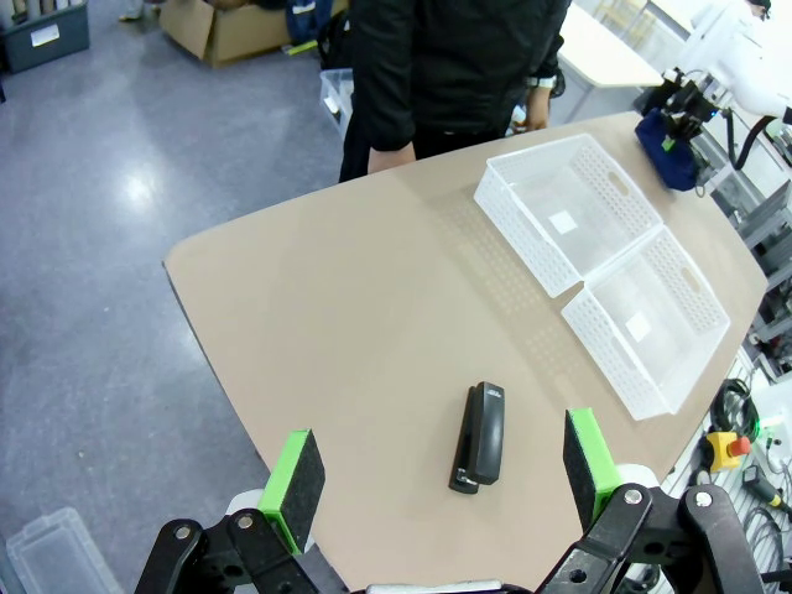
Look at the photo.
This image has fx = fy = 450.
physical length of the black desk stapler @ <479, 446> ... 12.0 centimetres
